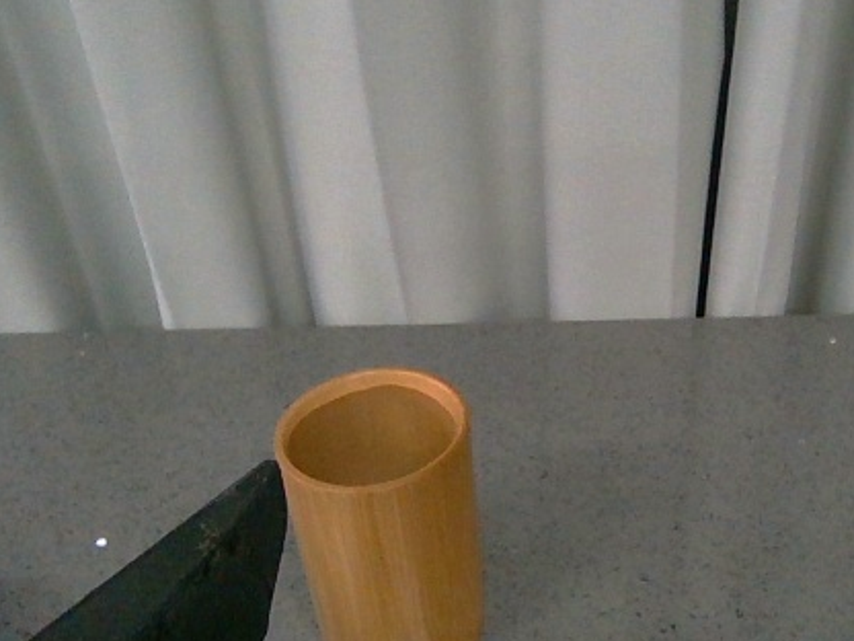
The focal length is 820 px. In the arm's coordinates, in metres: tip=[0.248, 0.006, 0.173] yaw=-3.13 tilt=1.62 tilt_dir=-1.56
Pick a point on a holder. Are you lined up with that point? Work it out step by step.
Holder: at (380, 529)
Going straight down, the gripper lands: below the image
Offset right in the image ≈ -0.074 m
Offset up in the image ≈ 0.163 m
Image right, in the arm's axes = (cos(yaw), sin(yaw)) = (cos(-3.13), sin(-3.13)) = (-1.000, -0.012)
Image up, in the arm's axes = (-sin(yaw), cos(yaw)) = (0.012, -1.000)
Move = offset right × image right + offset up × image up = -0.074 × (-1.000, -0.012) + 0.163 × (0.012, -1.000) = (0.076, -0.162) m
New position = tip + move = (0.248, 0.006) + (0.076, -0.162) = (0.324, -0.156) m
Length of the move = √(0.076² + (-0.162)²) = 0.179 m
Lined up (within 0.02 m)? 0.179 ≥ 0.02, so no
